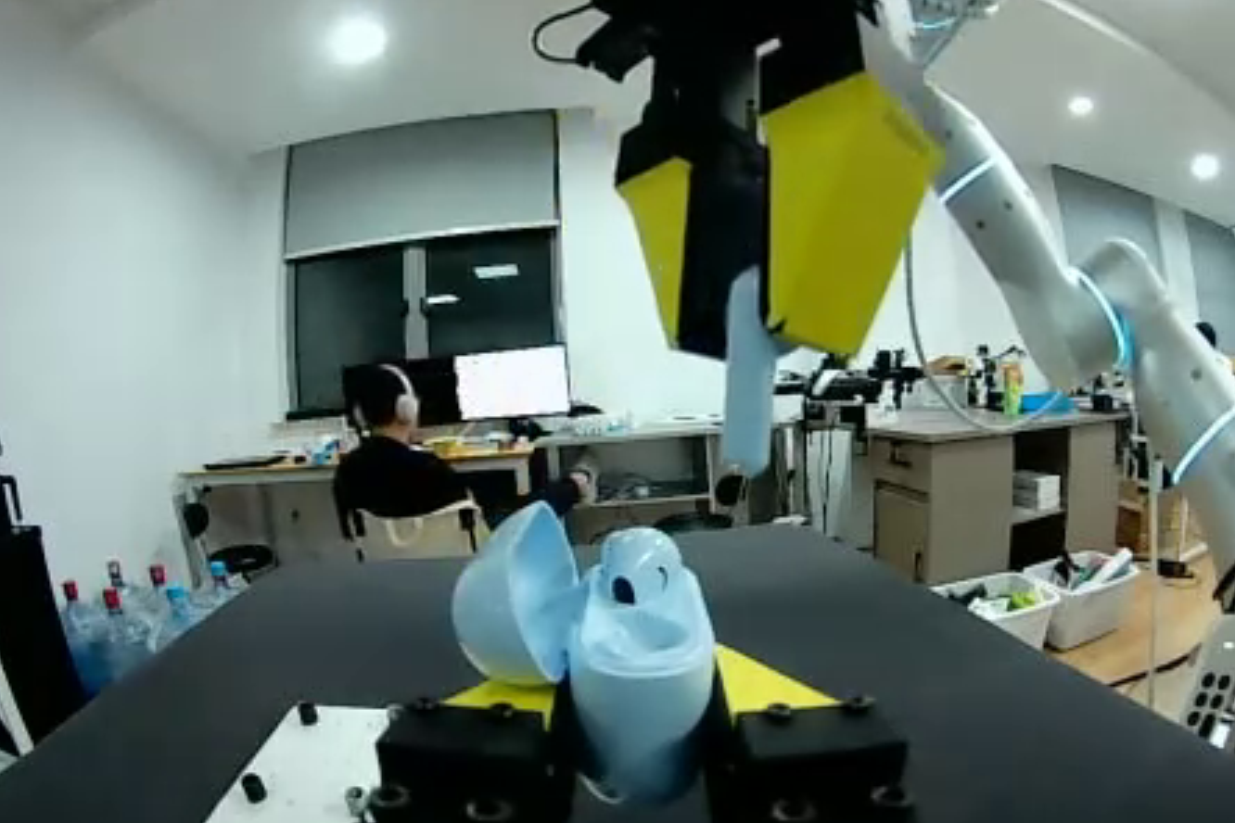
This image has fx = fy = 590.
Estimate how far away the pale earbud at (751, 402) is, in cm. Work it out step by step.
True size ≈ 3.1 cm
Opposite edges: (750, 477), (755, 268)
Apparent size = √((755 - 750)² + (477 - 268)²) = 209 px
Distance = focal length × true size / apparent size = 590 × 3.1 / 209 = 8.8 cm
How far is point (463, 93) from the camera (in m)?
2.498
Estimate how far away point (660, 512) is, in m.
2.654
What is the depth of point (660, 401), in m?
2.932
